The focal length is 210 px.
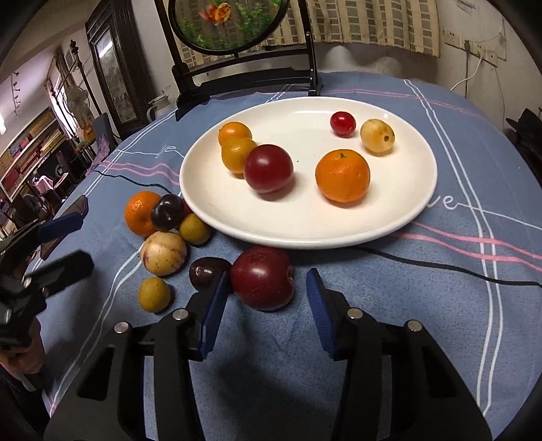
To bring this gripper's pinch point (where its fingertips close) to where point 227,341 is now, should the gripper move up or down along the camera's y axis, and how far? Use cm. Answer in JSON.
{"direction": "down", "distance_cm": 3.8}

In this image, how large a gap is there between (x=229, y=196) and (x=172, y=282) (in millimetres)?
92

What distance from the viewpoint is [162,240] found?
147 mm

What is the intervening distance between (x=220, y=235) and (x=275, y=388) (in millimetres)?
125

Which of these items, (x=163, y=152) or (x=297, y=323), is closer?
(x=297, y=323)

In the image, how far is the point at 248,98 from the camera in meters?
0.409

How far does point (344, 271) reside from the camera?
0.413ft

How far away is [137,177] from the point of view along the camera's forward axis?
0.281 m

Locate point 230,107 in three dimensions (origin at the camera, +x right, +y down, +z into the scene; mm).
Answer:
(-78, -236, 382)

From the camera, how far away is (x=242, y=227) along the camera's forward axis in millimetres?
154

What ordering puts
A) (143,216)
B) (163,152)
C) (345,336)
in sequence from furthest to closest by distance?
(163,152) → (143,216) → (345,336)

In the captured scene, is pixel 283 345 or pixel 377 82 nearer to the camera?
pixel 283 345

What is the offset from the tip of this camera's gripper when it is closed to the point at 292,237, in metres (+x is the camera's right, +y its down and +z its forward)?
(0.016, -0.026, 0.015)

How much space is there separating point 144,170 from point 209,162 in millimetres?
151

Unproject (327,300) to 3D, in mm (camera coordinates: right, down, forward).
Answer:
(27, 36, 87)

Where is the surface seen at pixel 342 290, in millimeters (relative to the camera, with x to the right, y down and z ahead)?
(46, 43, 118)

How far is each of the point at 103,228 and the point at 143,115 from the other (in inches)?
56.73

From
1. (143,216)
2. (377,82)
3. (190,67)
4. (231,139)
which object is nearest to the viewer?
(143,216)

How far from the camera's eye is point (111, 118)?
52.94 inches

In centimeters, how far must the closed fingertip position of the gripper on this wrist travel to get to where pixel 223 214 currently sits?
6.9

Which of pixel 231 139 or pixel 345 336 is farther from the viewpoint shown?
pixel 231 139

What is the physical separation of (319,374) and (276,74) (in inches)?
19.54

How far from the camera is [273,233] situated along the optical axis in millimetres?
148

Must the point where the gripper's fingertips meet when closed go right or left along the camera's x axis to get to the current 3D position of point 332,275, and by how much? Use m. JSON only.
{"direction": "right", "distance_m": 0.040}

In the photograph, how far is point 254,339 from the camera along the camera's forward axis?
11.1cm

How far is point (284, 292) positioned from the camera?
109 millimetres

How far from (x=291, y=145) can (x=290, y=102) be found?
92 millimetres
